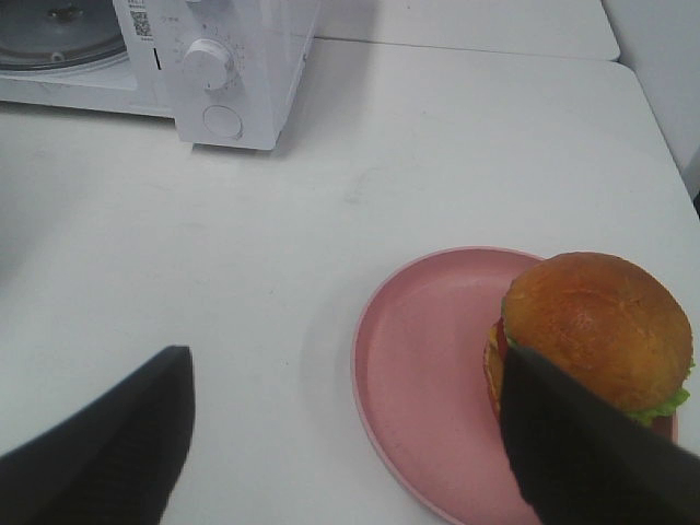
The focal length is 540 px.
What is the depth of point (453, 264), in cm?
42.8
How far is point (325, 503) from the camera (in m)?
0.33
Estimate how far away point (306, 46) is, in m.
0.63
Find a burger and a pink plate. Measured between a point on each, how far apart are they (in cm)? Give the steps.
Burger: at (596, 325), depth ≈ 27.3 cm
Pink plate: at (421, 372), depth ≈ 38.3 cm
Offset across the image ≈ 8.8 cm
Depth offset = 38.3 - 27.3 = 11.0 cm
Distance = sqrt(offset across the image^2 + depth offset^2) = sqrt(8.8^2 + 11.0^2) = 14.1 cm
